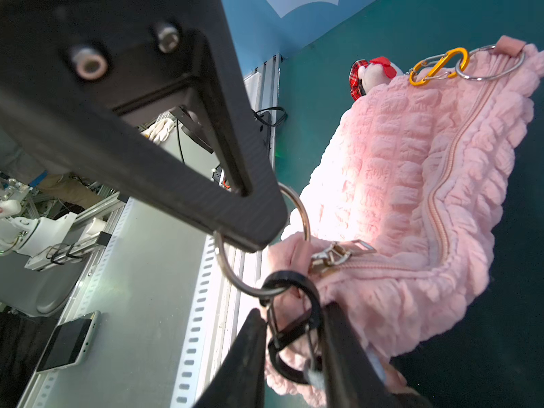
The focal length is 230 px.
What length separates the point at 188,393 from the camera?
0.281m

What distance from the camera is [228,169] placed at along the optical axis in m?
0.076

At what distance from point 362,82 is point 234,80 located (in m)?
0.272

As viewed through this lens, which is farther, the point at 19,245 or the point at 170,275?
the point at 19,245

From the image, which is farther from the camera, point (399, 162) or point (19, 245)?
point (19, 245)

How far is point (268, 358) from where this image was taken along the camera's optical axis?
8.7 cm

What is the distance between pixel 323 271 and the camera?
98mm

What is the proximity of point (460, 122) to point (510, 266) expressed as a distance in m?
0.108

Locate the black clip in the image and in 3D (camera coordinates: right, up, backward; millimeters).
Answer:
(289, 274), at (7, -24, -84)

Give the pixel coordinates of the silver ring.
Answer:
[304, 212]

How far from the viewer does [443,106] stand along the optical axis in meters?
0.174

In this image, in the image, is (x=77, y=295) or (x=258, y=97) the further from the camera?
(x=77, y=295)

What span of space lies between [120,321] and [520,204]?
57.4cm

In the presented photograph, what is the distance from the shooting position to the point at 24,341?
0.733 metres

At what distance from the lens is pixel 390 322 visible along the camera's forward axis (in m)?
0.101

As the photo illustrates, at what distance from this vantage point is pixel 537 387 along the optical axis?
0.136 m

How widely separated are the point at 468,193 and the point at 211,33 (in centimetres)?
15.9

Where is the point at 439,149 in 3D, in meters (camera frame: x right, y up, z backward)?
(0.125, 0.038, -0.161)

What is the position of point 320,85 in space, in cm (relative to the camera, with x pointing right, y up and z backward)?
(9.2, 20.7, -41.5)
